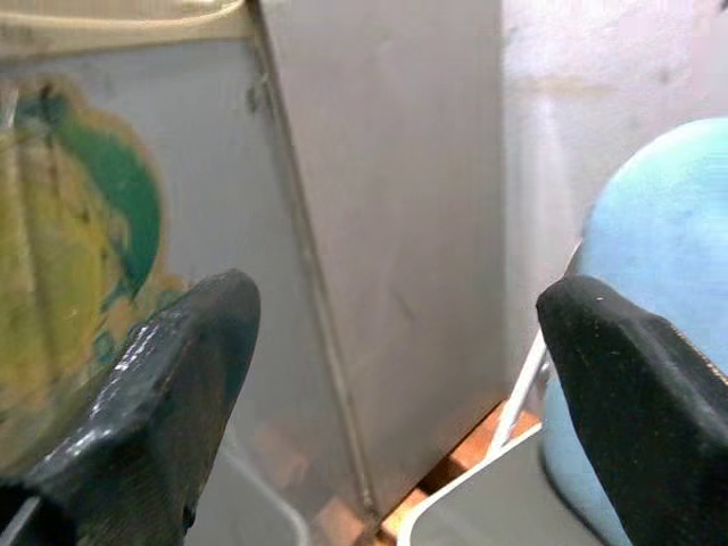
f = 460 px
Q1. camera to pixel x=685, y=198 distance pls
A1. 43.3 cm

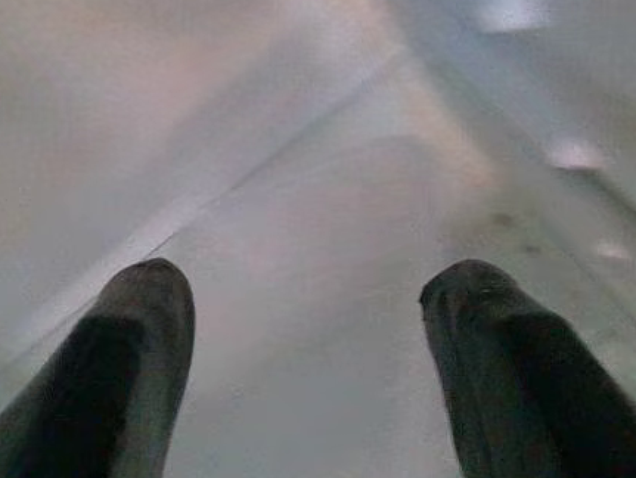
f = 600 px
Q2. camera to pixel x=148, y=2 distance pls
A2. 25.9 cm

